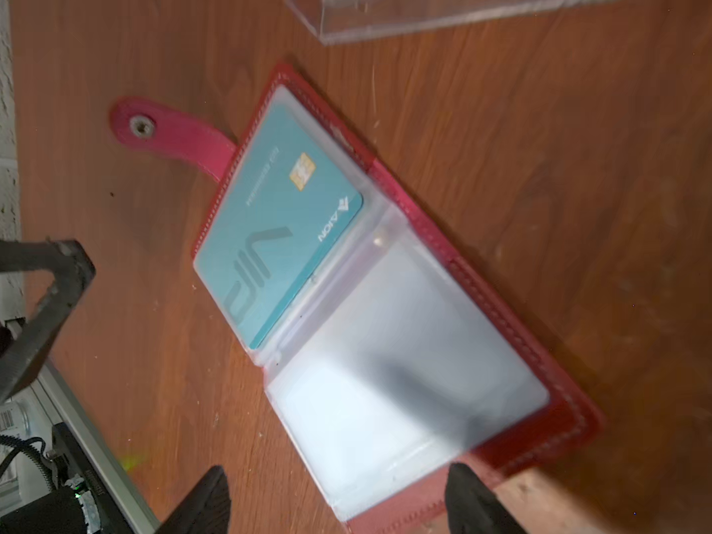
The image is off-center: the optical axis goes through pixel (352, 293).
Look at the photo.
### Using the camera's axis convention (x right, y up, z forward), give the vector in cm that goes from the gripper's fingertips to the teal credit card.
(-2.1, 6.9, 4.2)

